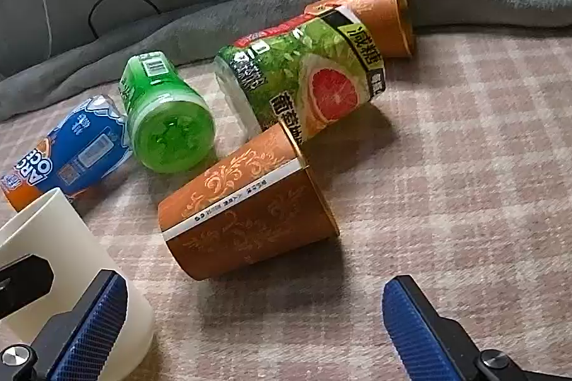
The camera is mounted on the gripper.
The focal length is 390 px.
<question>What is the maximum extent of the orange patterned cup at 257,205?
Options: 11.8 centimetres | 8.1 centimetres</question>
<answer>8.1 centimetres</answer>
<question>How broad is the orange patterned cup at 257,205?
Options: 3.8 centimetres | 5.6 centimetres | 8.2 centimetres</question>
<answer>5.6 centimetres</answer>
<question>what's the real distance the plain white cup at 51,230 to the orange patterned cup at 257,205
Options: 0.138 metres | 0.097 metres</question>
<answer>0.097 metres</answer>
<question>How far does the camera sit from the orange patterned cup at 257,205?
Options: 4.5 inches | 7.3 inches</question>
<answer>7.3 inches</answer>
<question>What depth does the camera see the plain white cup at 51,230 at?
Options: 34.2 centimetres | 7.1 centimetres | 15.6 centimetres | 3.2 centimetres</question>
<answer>15.6 centimetres</answer>
